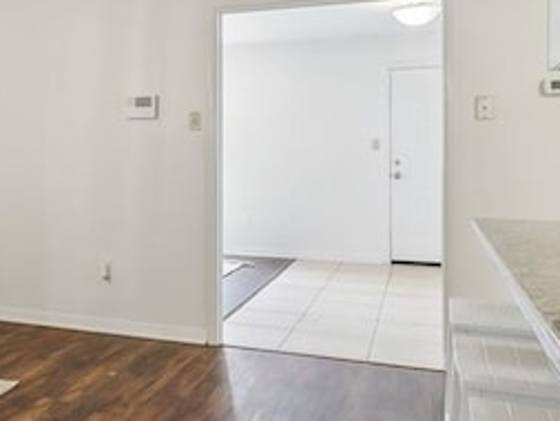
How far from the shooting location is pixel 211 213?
4361 mm

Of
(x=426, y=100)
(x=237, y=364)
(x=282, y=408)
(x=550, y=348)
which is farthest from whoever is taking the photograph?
(x=426, y=100)

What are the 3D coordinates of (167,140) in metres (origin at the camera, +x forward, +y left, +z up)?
(4.40, 0.73, 0.45)

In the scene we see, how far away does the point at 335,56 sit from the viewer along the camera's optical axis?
765cm

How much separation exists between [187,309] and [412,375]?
1.35 metres

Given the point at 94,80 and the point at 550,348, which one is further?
the point at 94,80

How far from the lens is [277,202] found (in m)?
7.94

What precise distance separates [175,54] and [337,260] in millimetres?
3957

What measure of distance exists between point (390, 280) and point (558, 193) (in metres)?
2.96

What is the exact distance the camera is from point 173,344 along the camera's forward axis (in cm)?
438

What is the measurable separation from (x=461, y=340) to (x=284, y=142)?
5763 millimetres

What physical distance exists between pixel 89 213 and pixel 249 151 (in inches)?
145

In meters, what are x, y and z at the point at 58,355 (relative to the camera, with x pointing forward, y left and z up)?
(4.00, 1.31, -0.87)

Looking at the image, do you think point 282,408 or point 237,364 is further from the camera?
point 237,364

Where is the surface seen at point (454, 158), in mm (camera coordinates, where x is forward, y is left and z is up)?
(4043, -894, 294)

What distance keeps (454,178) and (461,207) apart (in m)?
0.16

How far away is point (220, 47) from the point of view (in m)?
4.32

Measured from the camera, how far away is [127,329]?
14.9 ft

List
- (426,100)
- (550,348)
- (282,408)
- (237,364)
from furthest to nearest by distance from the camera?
(426,100), (237,364), (282,408), (550,348)

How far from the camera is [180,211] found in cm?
442

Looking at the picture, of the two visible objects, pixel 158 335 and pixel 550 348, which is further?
pixel 158 335

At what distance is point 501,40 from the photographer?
3.97 metres

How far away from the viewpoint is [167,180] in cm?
443
